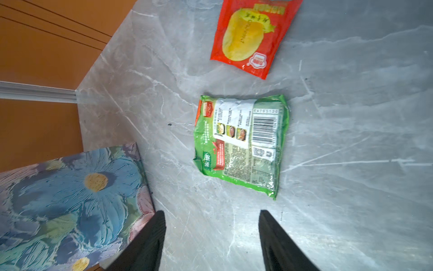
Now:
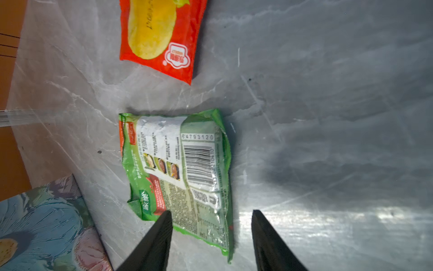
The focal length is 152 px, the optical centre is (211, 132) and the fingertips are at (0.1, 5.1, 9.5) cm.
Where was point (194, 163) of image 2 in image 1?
[259, 128]
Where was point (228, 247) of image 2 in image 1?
[275, 190]
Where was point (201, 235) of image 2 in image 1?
[253, 182]
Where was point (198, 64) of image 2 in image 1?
[270, 67]
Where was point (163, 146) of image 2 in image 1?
[236, 117]
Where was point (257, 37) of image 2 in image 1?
[315, 55]
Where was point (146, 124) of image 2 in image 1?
[224, 103]
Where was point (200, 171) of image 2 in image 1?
[263, 134]
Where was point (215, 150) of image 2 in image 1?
[277, 120]
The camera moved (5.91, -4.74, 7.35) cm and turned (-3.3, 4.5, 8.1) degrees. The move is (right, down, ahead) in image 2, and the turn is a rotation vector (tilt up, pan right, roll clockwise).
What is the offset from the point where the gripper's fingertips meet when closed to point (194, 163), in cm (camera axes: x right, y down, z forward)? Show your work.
In image 1: (259, 128)
Lens distortion: small
With the camera's turn undone = (259, 128) rotated by (3.3, -4.5, -8.1) degrees = (245, 114)
Parallax in x = 245 - 194 = 51 px
Pixels from centre = 245 - 211 = 34 px
Depth = (focal length * move right - pixels from centre * move ahead) / parallax = (152 * 5.91 - 34 * 7.35) / 51 = (898.32 - 249.9) / 51 = 648.42 / 51 = 12.7 cm
Right of the camera ≈ -1.5 cm
Down from the camera ≈ 2.4 cm
From the fingertips = (right, down, depth) - fingertips = (-1.5, 2.4, 12.7) - (0.1, 5.1, 9.5) = (-1.6, -2.7, 3.2) cm
Between the fingers? no
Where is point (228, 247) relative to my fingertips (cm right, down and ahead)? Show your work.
In image 1: (275, 190)
Lens distortion: small
With the camera's turn undone = (275, 190) rotated by (3.3, -4.5, -8.1) degrees = (267, 170)
Parallax in y = 170 - 247 = -77 px
Pixels from centre = 170 - 132 = 38 px
Depth = (focal length * move down - pixels from centre * move ahead) / parallax = (152 * (-4.74) - 38 * 7.35) / (-77) = (-720.48 - 279.3) / (-77) = -999.78 / (-77) = 13.0 cm
Right of the camera ≈ 1.5 cm
Down from the camera ≈ 9.2 cm
From the fingertips = (right, down, depth) - fingertips = (1.5, 9.2, 13.0) - (0.1, 5.1, 9.5) = (1.4, 4.1, 3.5) cm
Between the fingers? no
